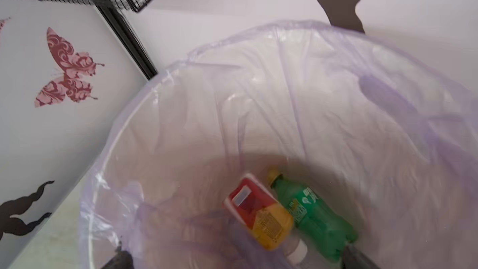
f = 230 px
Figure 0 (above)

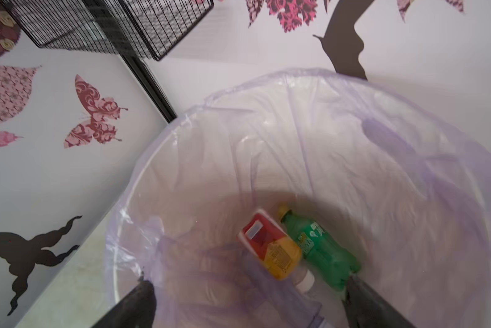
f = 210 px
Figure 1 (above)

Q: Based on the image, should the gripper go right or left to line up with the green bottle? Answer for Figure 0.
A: Right
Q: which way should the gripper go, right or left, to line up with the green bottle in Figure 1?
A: Right
